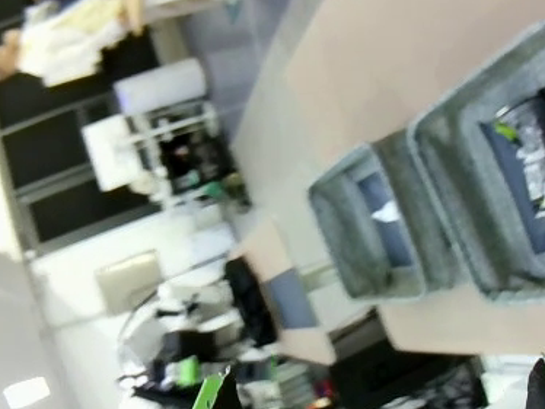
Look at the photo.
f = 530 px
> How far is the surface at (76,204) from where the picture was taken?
674.9 centimeters
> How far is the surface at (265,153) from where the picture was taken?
450.4 centimeters
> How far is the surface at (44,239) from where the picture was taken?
655.7 centimeters
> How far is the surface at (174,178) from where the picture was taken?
565.8 centimeters
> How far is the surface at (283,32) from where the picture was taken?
340.9 centimeters
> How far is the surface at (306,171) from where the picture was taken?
374.0 centimeters
